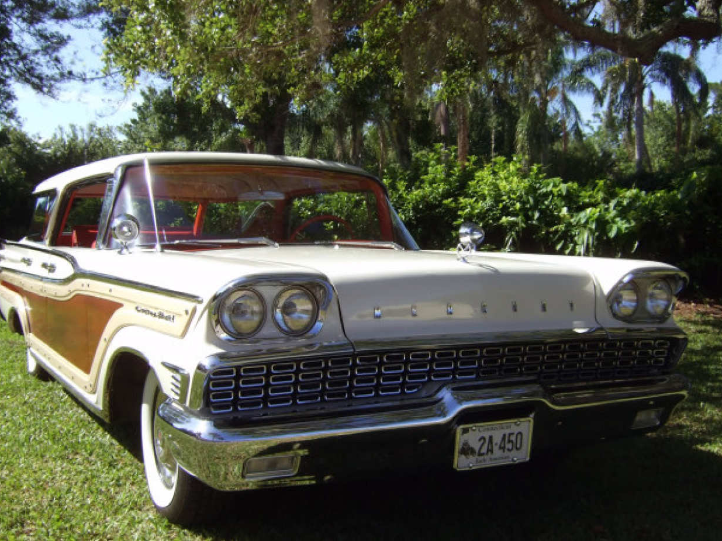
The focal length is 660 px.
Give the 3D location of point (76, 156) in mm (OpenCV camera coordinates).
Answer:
(-11092, -4429, 25370)

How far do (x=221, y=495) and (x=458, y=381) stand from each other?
959 mm

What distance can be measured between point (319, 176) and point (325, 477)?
1957 millimetres

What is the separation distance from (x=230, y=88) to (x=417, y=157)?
293 cm

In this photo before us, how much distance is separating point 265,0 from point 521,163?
159 inches

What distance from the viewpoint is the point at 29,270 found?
4014 millimetres

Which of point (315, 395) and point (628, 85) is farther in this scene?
point (628, 85)

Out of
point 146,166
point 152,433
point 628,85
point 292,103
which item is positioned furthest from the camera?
point 628,85

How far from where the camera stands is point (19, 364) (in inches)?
207

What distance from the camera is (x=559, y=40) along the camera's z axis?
11.2 m

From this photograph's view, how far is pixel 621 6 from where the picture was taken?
7290 mm

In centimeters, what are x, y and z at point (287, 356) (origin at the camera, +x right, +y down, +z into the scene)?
(-23, 26, 202)

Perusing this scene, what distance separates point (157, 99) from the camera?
2397 cm

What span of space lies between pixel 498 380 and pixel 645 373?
79 cm

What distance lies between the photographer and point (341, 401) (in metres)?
2.13

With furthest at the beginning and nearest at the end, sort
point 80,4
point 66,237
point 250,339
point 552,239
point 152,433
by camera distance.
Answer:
point 80,4, point 552,239, point 66,237, point 152,433, point 250,339

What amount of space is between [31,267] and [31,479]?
151cm

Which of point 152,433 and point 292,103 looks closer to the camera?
point 152,433

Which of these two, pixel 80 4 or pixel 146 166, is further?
pixel 80 4

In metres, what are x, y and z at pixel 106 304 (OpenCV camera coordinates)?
(-1.08, 0.14, 2.76)

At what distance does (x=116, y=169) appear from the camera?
128 inches

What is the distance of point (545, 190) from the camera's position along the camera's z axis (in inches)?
303

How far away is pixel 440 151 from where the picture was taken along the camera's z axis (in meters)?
9.43
